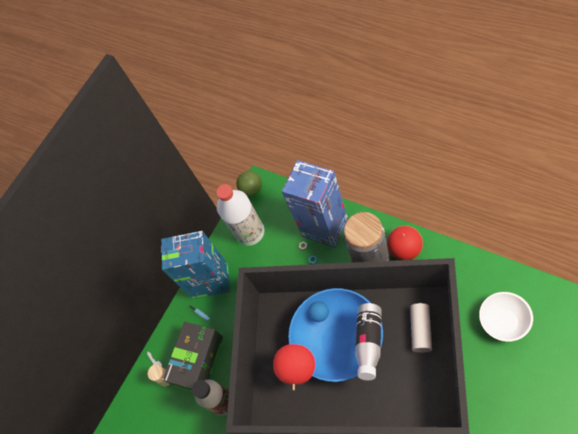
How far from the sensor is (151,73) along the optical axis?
103.80 inches

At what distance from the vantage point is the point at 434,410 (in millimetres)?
1126

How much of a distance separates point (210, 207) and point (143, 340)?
1.424ft

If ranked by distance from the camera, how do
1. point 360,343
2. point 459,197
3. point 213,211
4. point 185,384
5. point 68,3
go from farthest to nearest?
1. point 68,3
2. point 459,197
3. point 213,211
4. point 185,384
5. point 360,343

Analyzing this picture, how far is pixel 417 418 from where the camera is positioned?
112.6 centimetres

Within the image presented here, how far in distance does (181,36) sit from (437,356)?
1.983 m

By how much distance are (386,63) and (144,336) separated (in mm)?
1355

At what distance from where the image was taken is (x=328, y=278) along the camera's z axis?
1207 mm

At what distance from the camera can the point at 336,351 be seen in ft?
3.956

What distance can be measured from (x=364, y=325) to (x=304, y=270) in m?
0.152

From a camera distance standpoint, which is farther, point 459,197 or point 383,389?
point 459,197

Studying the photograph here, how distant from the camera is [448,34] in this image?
7.883 feet

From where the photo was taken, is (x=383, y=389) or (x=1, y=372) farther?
(x=1, y=372)

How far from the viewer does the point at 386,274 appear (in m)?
1.176

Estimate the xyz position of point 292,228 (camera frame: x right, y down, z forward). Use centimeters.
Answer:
(0.7, 2.4, 135.1)

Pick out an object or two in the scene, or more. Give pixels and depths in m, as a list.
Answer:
- cylinder (157, 375): 1.211 m

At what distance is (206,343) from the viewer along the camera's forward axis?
121.7 cm

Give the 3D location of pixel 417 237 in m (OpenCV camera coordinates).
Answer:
(0.249, 0.040, 1.222)
